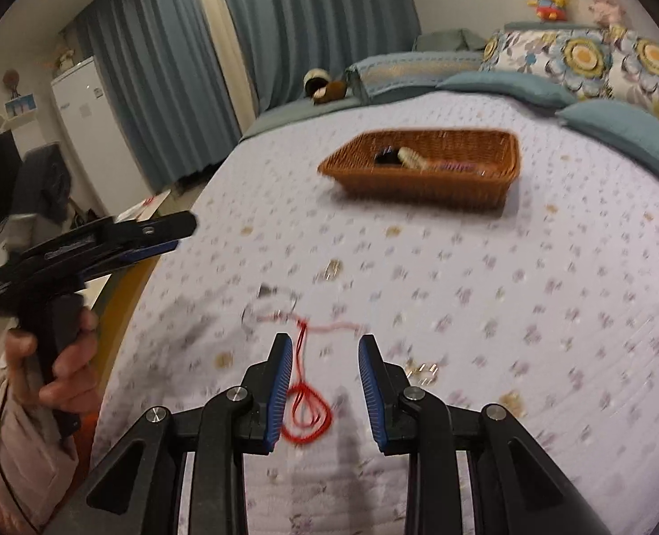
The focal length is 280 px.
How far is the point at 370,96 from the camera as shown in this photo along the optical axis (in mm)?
1057

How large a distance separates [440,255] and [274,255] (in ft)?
0.630

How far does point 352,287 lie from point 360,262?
3.7 centimetres

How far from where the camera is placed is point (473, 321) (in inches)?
7.69

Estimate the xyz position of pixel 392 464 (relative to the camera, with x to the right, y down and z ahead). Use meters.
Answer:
(0.038, 0.116, 0.129)

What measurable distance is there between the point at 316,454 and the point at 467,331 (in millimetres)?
142

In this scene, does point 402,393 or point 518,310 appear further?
point 518,310

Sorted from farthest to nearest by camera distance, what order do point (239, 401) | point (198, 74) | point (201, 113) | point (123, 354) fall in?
point (201, 113) > point (198, 74) > point (123, 354) > point (239, 401)

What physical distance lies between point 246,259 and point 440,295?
234mm

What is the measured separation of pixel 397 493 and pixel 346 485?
0.099 ft

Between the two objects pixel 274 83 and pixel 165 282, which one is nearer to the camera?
pixel 165 282

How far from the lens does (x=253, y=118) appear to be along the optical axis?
202.1 centimetres

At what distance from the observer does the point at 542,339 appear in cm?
15.9

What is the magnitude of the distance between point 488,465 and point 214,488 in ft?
0.214

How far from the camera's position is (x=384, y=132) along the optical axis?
464 millimetres

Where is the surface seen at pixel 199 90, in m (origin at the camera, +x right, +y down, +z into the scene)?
(-1.085, -1.504, 1.776)

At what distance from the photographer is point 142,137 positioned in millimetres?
1911

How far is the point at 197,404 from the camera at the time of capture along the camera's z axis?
0.188m

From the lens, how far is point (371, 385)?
8.5cm

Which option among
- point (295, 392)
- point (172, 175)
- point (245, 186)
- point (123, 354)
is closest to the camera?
point (295, 392)

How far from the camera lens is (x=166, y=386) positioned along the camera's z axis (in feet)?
0.679

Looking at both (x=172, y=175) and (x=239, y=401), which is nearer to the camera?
(x=239, y=401)

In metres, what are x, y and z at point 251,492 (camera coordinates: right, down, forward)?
(-0.050, 0.145, 0.128)
